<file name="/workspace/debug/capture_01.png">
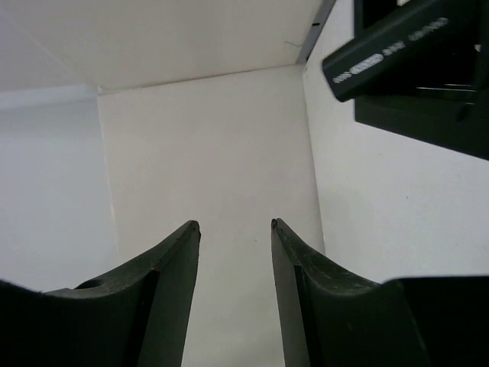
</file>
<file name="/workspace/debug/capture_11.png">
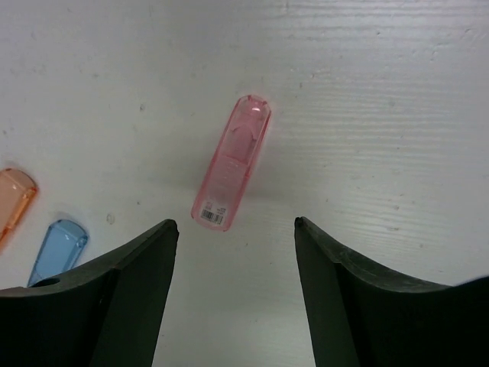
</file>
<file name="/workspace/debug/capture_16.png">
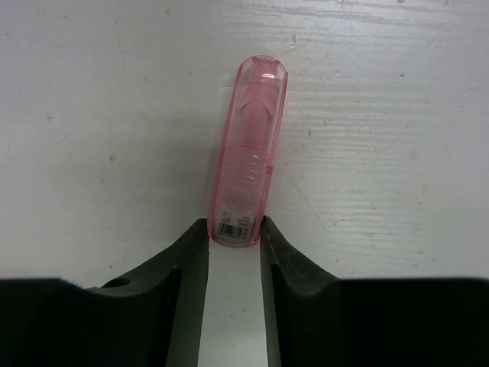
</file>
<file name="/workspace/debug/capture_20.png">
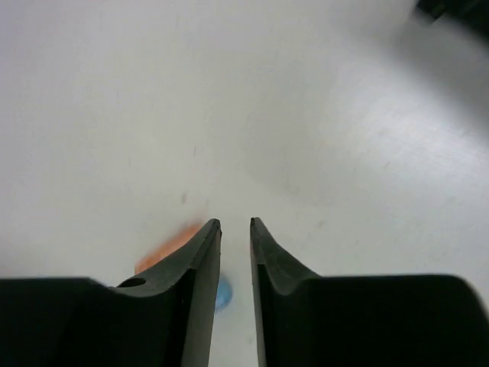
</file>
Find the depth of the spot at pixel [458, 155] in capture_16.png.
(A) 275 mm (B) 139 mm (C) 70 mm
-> (B) 139 mm
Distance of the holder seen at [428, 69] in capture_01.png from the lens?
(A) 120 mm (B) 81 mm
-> (A) 120 mm
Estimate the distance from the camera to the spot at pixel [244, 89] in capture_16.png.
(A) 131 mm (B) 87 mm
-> (A) 131 mm
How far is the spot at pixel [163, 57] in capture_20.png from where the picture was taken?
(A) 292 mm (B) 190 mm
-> (A) 292 mm
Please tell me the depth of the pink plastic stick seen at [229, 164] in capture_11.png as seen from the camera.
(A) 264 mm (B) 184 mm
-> (B) 184 mm
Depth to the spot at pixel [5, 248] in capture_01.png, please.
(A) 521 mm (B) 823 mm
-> (B) 823 mm
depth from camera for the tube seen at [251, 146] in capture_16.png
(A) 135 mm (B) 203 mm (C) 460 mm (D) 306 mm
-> (A) 135 mm
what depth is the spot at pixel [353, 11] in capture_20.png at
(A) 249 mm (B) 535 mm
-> (A) 249 mm
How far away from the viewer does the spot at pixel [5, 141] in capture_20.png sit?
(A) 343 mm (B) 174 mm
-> (A) 343 mm
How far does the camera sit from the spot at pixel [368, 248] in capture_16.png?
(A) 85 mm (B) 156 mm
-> (B) 156 mm
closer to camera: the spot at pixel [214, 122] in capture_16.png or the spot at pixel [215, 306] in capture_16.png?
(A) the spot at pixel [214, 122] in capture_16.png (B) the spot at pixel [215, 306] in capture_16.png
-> (A) the spot at pixel [214, 122] in capture_16.png
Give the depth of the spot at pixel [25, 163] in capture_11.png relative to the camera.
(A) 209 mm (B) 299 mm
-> (A) 209 mm
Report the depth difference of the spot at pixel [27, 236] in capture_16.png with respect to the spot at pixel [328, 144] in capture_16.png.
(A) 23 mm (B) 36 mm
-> (A) 23 mm
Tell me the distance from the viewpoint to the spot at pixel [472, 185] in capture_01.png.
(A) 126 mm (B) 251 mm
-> (B) 251 mm
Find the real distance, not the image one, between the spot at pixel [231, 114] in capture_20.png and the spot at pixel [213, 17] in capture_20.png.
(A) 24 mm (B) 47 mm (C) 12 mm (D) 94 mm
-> (D) 94 mm
